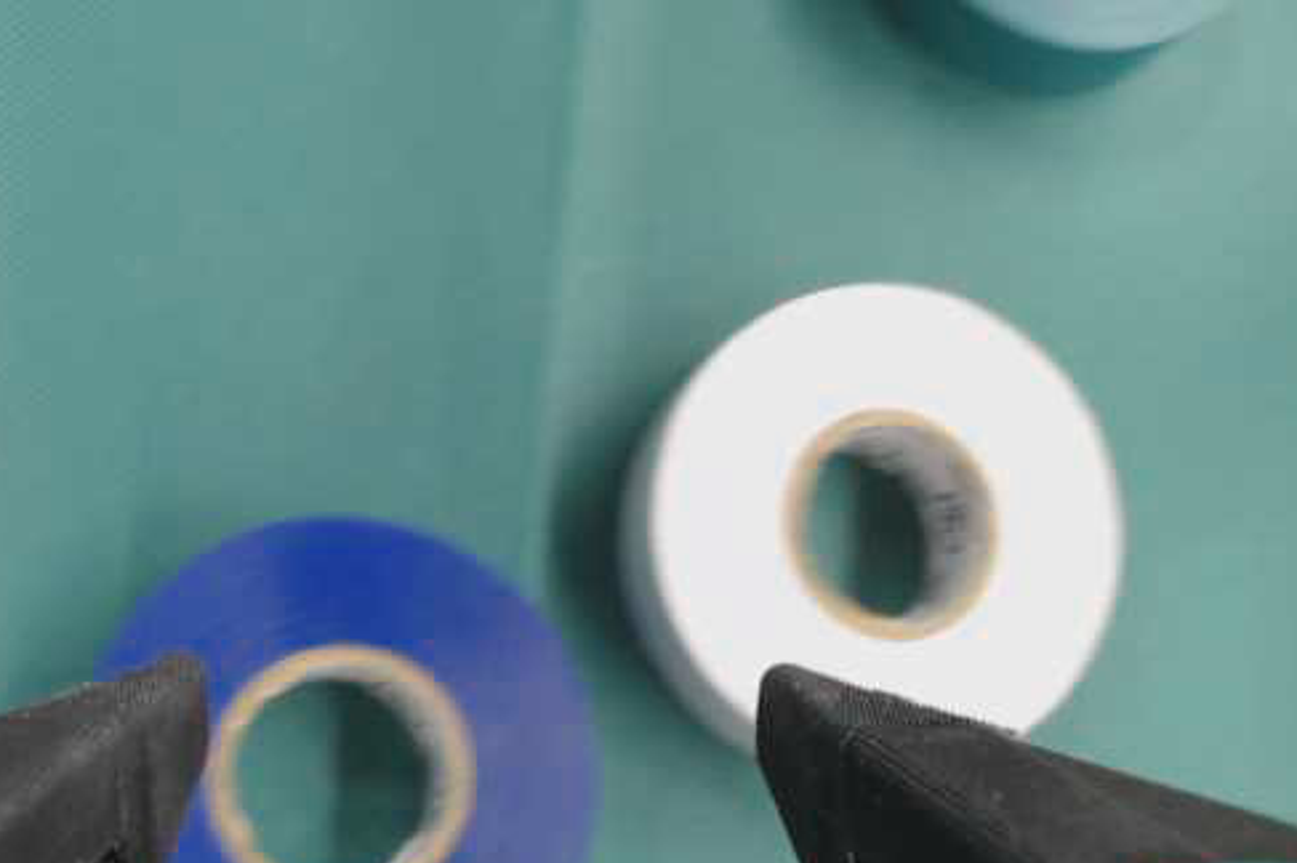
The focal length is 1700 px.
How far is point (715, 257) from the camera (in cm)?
27.4
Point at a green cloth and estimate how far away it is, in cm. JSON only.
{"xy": [25, 299], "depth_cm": 24.8}
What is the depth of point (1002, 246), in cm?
28.6
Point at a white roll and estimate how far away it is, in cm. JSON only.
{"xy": [893, 374], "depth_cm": 25.6}
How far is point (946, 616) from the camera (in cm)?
25.5
